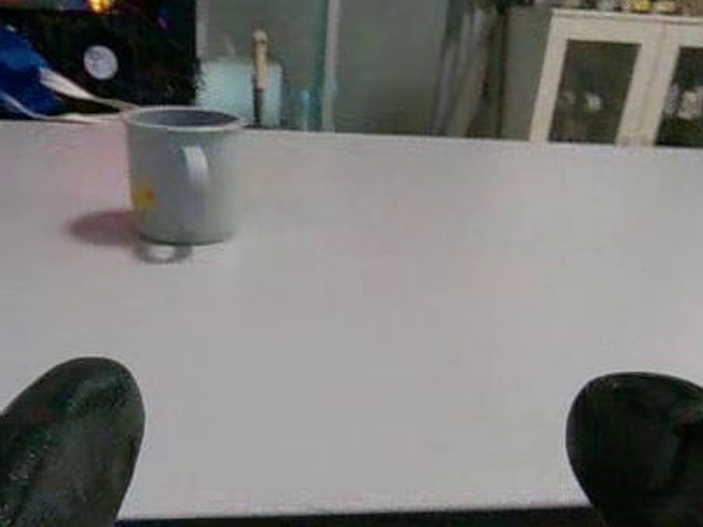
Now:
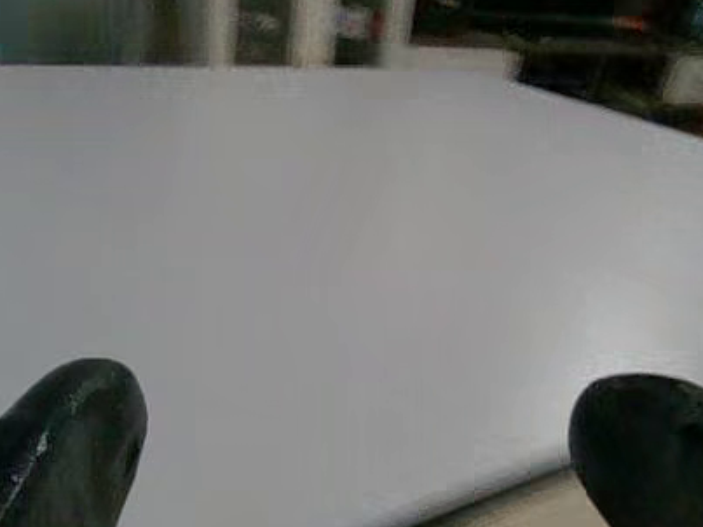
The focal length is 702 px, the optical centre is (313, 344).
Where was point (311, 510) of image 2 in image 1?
hidden
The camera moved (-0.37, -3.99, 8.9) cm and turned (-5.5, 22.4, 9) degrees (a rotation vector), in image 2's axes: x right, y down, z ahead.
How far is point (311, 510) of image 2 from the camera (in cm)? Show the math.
Match in image 1: hidden, so can't triangulate
Estimated depth ≈ 21.7 cm
